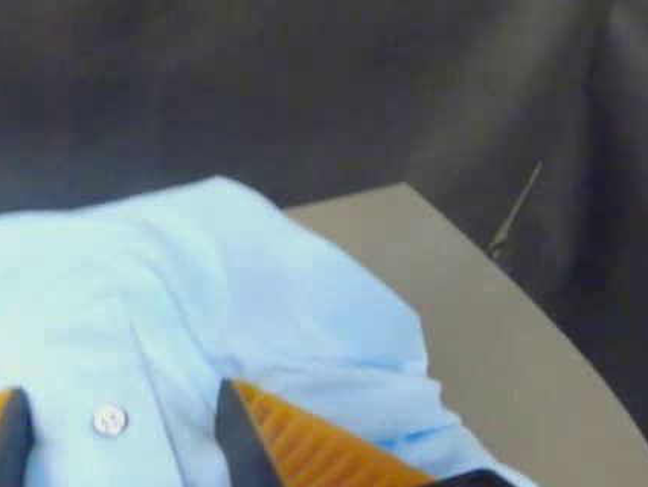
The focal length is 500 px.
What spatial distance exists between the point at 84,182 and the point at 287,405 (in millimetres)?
363

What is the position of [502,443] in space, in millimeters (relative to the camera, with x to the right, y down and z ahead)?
(75, 84, 167)

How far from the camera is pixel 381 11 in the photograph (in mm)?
447

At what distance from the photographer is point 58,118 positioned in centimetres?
35.2

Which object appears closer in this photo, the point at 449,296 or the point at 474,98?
the point at 449,296

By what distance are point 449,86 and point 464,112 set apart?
2.36 inches

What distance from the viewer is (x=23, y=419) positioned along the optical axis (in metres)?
0.113

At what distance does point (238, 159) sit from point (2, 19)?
0.268 m

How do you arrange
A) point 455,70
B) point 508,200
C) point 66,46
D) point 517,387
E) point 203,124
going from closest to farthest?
point 517,387
point 66,46
point 203,124
point 455,70
point 508,200

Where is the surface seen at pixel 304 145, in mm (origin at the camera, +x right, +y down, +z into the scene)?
(-18, -114, 511)

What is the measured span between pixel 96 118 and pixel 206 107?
0.099 m

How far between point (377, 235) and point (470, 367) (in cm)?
9.2

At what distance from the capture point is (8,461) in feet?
0.305

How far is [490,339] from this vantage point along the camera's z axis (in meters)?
0.210

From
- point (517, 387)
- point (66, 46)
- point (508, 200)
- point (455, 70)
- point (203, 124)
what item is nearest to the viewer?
point (517, 387)

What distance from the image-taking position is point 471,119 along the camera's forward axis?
25.07 inches

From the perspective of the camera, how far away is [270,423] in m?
0.121

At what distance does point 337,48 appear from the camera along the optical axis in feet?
1.470

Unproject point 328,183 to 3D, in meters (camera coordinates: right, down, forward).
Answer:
(0.007, -0.076, 0.568)

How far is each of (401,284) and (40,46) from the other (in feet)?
1.030

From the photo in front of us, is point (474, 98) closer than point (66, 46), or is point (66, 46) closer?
point (66, 46)

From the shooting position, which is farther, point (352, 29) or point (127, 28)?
point (352, 29)

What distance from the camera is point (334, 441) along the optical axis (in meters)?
0.115
